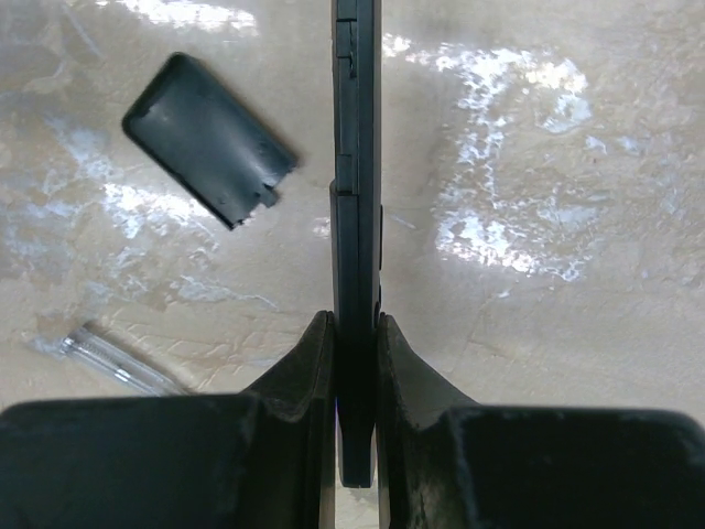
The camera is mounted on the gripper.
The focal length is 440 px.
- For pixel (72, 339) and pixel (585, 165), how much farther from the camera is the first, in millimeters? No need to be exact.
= 39
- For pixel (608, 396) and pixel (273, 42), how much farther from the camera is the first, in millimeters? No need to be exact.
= 46
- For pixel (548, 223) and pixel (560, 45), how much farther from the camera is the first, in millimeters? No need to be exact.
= 23
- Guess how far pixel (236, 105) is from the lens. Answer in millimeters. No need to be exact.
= 156
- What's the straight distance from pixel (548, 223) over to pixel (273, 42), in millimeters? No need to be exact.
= 124
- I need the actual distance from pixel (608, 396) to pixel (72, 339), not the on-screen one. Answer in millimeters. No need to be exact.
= 252
